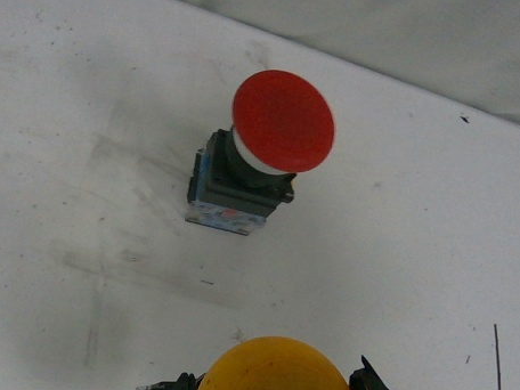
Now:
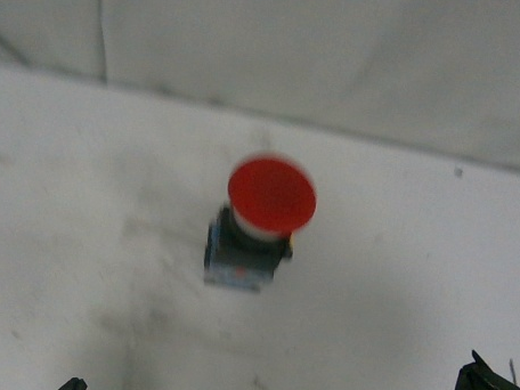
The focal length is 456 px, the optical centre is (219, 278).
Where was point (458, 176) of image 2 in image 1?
[463, 124]
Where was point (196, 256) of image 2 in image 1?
[178, 189]
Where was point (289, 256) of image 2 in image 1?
[290, 197]
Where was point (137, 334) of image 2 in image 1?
[106, 276]
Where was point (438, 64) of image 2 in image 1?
out of view
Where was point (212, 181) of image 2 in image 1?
[200, 102]
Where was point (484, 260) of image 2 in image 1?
[480, 218]
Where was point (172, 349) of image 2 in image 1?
[146, 296]
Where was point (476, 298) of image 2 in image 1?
[468, 257]
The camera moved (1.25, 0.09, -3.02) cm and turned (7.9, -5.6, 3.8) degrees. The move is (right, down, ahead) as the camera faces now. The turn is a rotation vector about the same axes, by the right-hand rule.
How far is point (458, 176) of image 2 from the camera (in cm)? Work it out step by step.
Match in image 1: (463, 124)
Lens distortion: small
With the camera's turn undone = (463, 124) rotated by (-7.9, 5.6, -3.8) degrees = (503, 167)
Shift in x = 503 − 458 = 45 px
Pixels from centre = 503 − 219 = 284 px
Depth = (focal length × move right − pixels from centre × move ahead) / shift = (456 × 1.25 − 284 × (-3.02)) / 45 = (570 − (-857.68)) / 45 = 1427.68 / 45 = 31.7 cm
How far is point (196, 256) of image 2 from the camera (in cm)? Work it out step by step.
Match in image 1: (178, 189)
Lens distortion: small
With the camera's turn undone = (178, 189) rotated by (-7.9, 5.6, -3.8) degrees = (219, 255)
Shift in x = 219 − 196 = 23 px
Pixels from centre = 219 − 219 = 0 px
Depth = (focal length × move right − pixels from centre × move ahead) / shift = (456 × 1.25 − 0 × (-3.02)) / 23 = (570 − 0) / 23 = 570 / 23 = 24.8 cm
